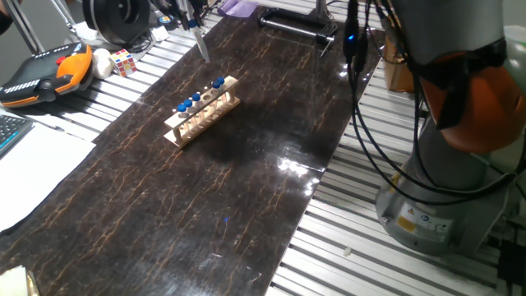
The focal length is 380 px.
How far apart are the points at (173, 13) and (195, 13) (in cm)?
4.4
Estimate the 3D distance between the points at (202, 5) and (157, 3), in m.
0.09
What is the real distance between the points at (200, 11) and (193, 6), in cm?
2.2
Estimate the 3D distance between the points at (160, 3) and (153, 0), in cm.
1.5
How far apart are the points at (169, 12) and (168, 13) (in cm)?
0.4
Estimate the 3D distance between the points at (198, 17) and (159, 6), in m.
0.08
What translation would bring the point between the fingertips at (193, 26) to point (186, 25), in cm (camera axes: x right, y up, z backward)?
-1.5, 0.0, 0.5
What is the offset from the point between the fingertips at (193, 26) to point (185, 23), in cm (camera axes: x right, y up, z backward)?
-1.6, 0.5, 0.8
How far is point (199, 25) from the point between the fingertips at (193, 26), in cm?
2.0
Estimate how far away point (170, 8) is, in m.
0.79
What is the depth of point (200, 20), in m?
0.81
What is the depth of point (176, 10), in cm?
78.6
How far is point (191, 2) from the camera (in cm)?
77.6
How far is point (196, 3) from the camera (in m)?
0.78
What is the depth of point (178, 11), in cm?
78.9
